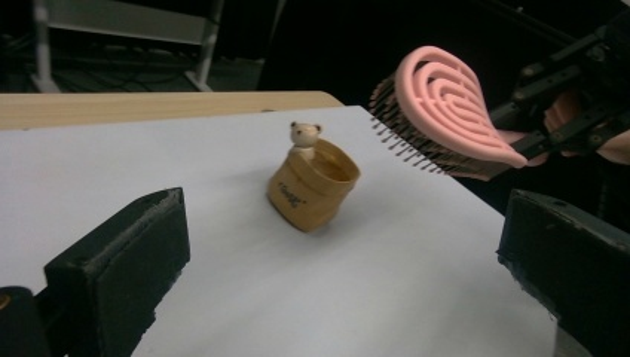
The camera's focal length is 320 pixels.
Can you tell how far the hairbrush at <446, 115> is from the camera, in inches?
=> 6.9
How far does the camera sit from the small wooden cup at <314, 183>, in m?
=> 0.320
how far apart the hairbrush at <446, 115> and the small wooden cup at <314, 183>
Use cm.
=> 16.6
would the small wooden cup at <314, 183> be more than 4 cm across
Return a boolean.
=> true
